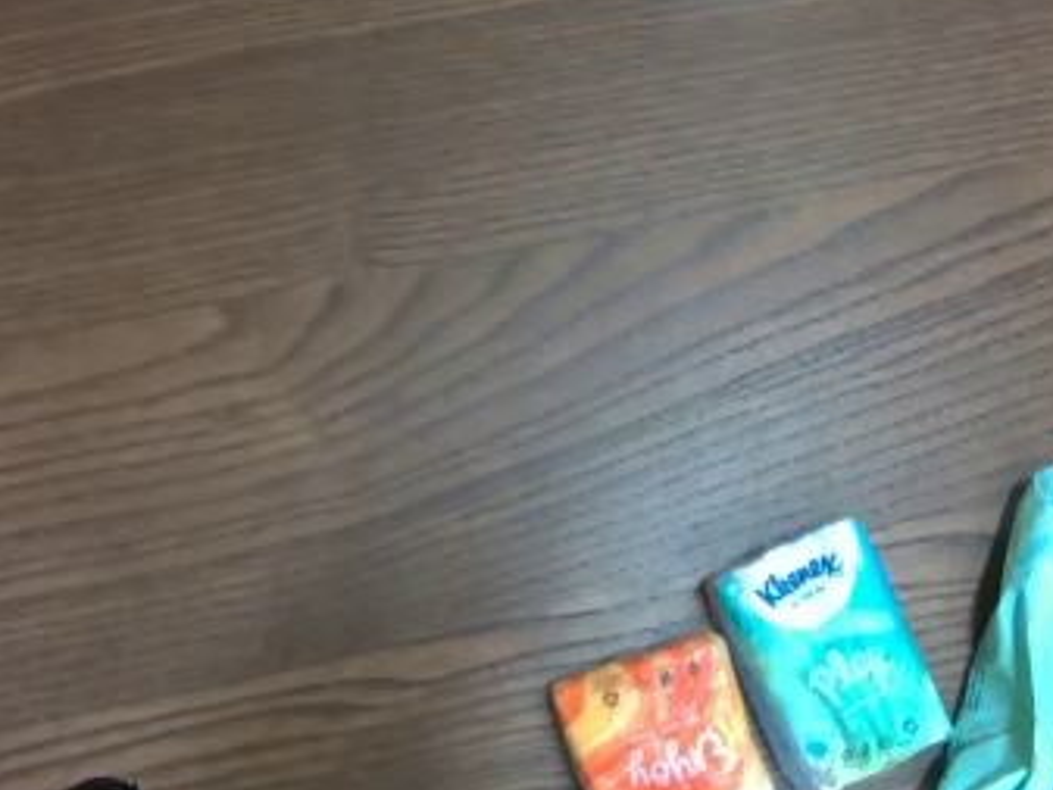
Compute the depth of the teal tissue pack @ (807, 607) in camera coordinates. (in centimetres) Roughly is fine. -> The depth is 30cm.
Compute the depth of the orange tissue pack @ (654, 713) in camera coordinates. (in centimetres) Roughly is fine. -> The depth is 29cm.
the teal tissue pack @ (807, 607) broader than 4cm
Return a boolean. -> true
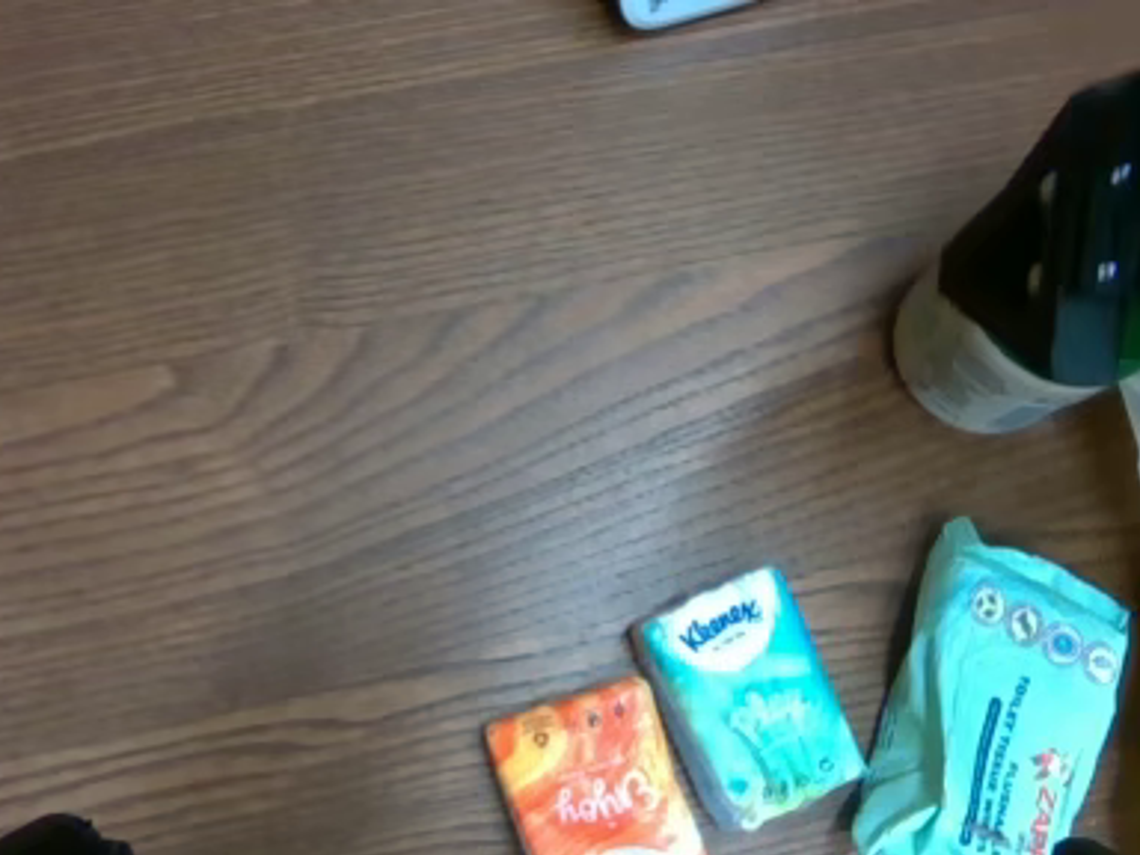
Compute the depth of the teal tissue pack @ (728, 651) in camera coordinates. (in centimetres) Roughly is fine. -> The depth is 30cm.
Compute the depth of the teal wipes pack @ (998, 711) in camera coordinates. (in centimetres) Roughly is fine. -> The depth is 31cm.
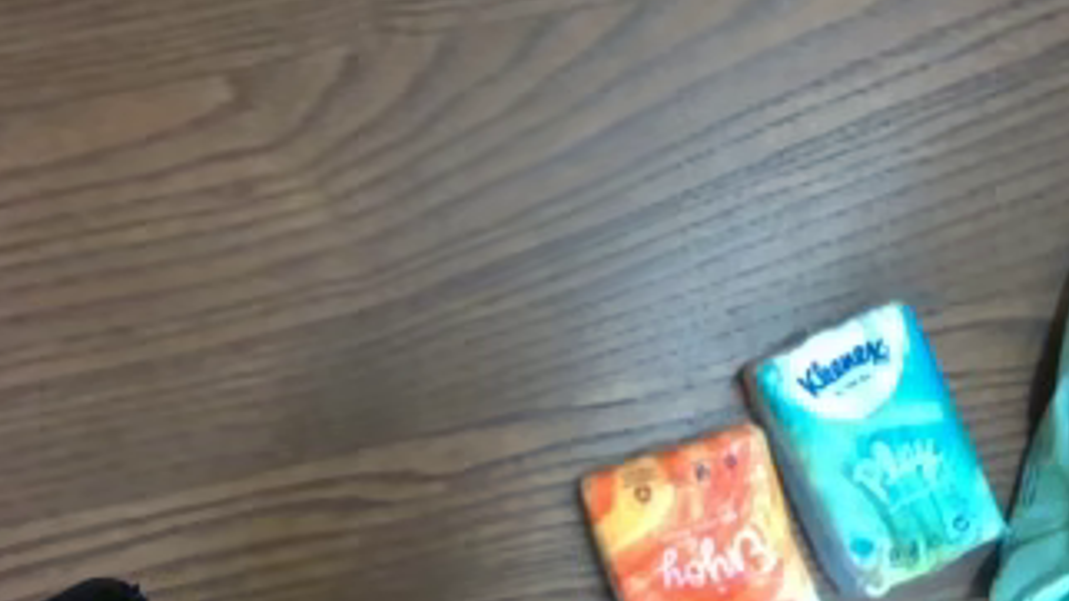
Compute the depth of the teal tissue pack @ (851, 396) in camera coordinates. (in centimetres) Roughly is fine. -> The depth is 30cm.
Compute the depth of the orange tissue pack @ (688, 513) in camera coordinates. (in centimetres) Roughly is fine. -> The depth is 29cm.
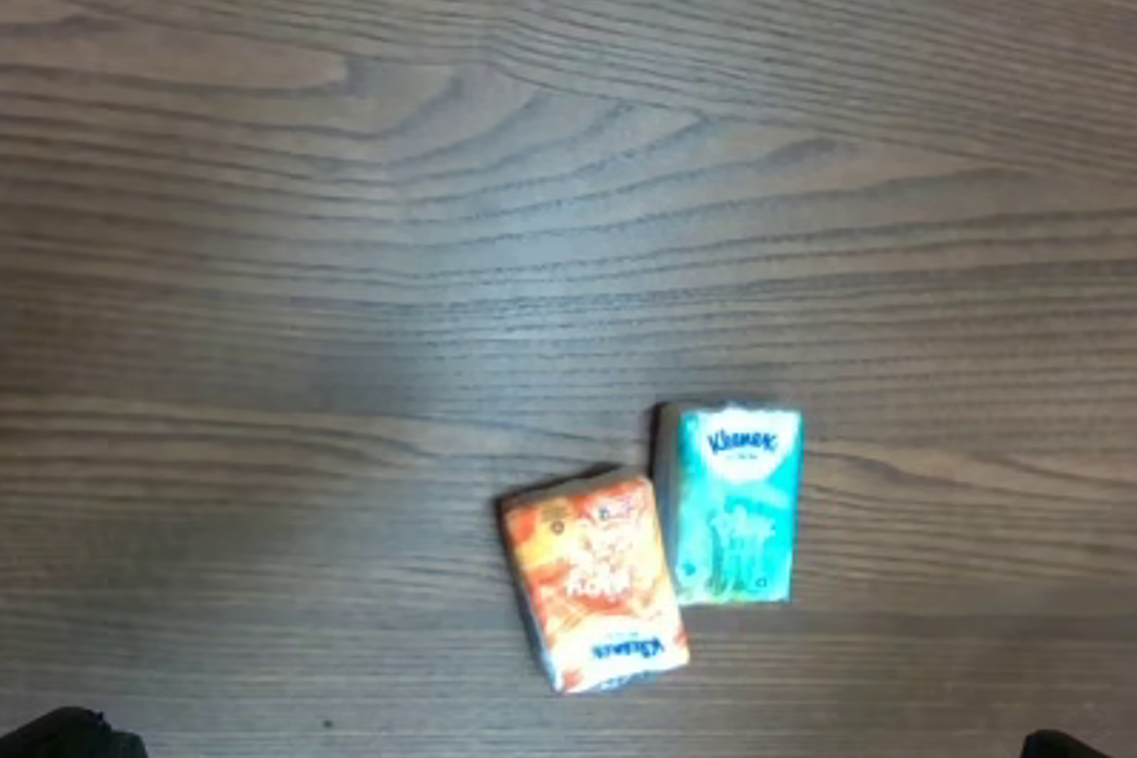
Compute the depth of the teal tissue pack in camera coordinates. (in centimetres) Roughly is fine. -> The depth is 34cm.
